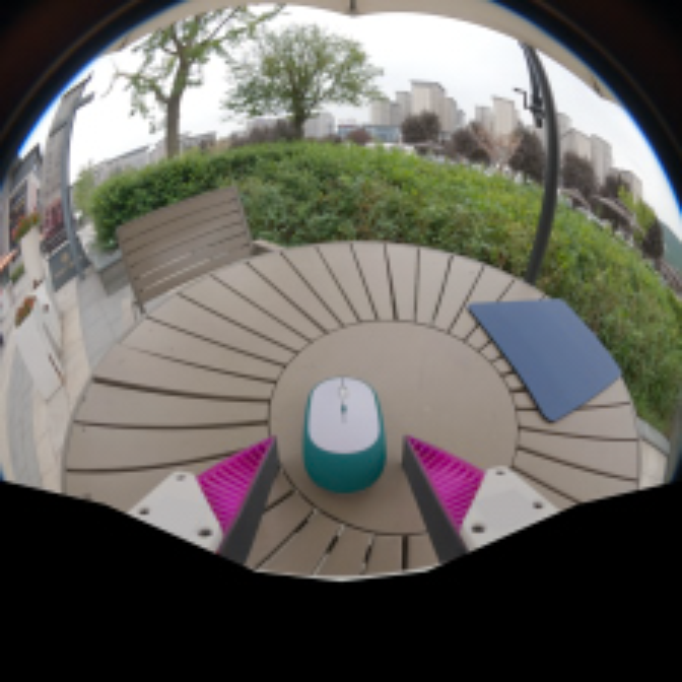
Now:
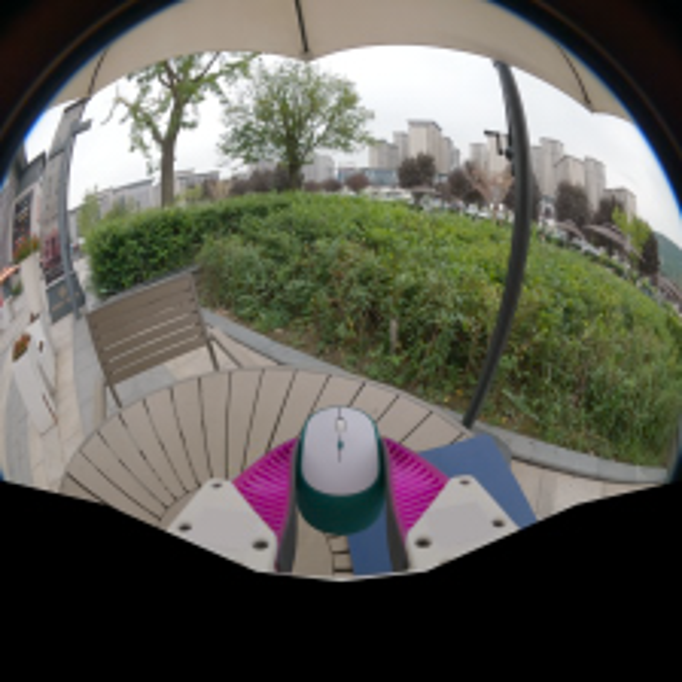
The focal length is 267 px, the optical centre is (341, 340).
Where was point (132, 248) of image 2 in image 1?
[141, 197]
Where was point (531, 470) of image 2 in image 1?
hidden
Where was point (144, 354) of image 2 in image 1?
[181, 268]
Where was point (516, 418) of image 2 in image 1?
hidden
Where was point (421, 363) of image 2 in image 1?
hidden
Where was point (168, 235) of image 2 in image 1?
[178, 184]
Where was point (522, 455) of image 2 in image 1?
hidden
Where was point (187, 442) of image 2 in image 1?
[289, 298]
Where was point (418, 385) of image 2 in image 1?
hidden
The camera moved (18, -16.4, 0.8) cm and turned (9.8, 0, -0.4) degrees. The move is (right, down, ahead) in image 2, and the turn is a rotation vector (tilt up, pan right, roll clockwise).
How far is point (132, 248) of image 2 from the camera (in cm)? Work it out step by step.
In image 1: (141, 197)
Lens distortion: too large to triangulate
Estimated depth ≈ 214.3 cm
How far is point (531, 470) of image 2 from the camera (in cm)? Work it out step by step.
In image 1: hidden, so can't triangulate
Estimated depth ≈ 100.2 cm
